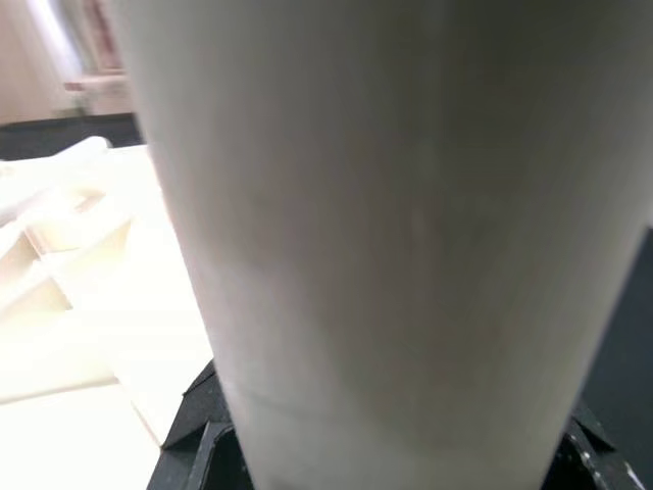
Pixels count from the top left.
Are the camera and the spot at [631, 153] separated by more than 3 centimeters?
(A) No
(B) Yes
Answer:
B
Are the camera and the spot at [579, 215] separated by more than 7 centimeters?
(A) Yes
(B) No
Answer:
B
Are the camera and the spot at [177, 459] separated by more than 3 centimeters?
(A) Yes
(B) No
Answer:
A
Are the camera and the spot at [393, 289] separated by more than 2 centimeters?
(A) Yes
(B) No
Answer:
A
